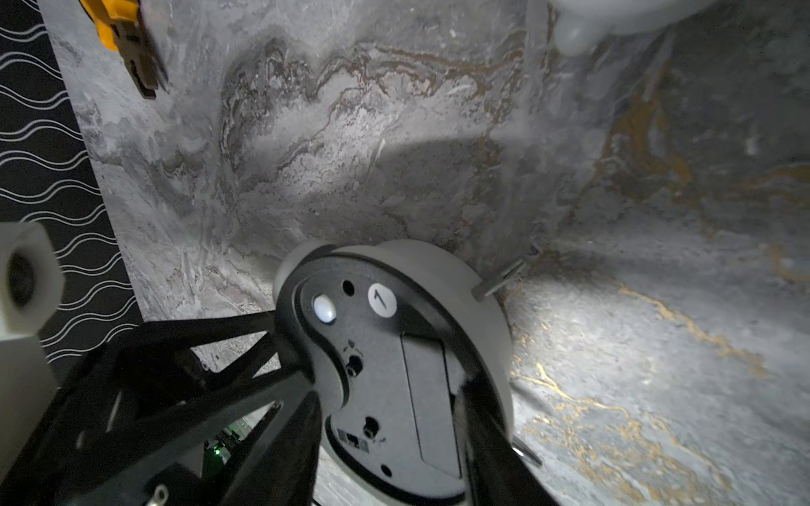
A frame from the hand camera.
- Checking alignment with the pliers: does the arm go left or right? Use a full sentence.
- To grasp the pliers, the jaws have to slide left.
- How far forward must the end effector still travel before its fingertips draw level with the pliers in cm? Roughly is fine. Use a full sentence.
- To be level with the pliers, the gripper must still advance 20 cm.
